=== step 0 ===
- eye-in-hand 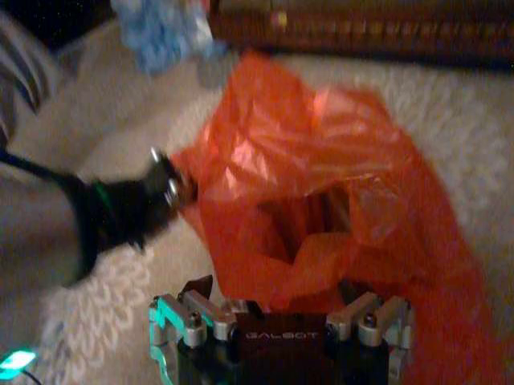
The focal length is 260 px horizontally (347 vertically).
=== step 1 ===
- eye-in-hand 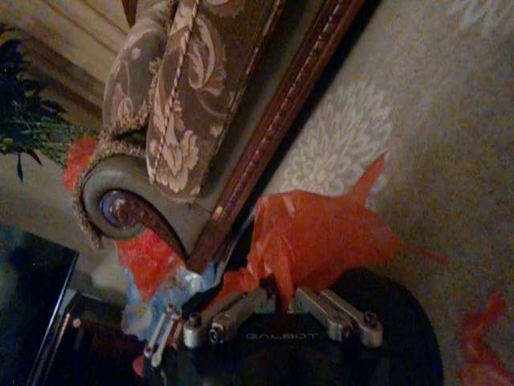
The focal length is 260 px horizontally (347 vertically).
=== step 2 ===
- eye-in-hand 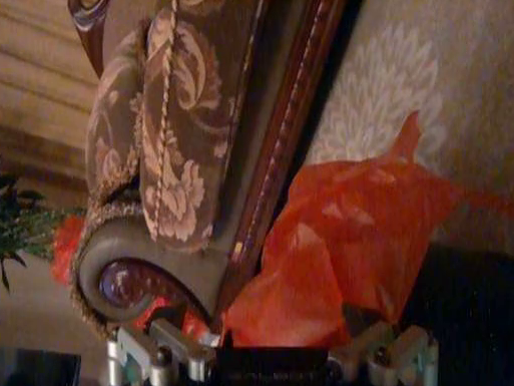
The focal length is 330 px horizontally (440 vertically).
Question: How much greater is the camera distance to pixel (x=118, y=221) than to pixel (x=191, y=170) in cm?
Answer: Roughly 15.9 centimetres farther from the camera.

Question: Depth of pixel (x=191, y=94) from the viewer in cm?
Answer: That's 70.6 centimetres.

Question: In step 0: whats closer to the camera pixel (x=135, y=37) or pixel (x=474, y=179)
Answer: Pixel (x=474, y=179) is closest.

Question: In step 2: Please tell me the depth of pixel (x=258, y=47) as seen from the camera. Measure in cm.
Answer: Around 75.6 centimetres.

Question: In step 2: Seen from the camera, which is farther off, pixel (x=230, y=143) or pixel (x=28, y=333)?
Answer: Pixel (x=28, y=333) lies farther out.

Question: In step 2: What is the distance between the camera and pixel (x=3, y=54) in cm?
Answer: 204.4 centimetres, roughly.

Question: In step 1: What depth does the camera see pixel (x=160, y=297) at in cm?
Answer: Estimated at 128.8 centimetres.

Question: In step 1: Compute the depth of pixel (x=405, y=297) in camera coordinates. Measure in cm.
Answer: 40.1 centimetres from the camera.

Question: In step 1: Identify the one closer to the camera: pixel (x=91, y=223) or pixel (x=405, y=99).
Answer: Pretty sure it's pixel (x=405, y=99).

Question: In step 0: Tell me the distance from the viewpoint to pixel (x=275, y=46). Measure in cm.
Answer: It's about 87.4 centimetres away.

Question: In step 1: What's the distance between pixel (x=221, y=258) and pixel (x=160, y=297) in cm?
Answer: Somewhere around 40.1 centimetres.

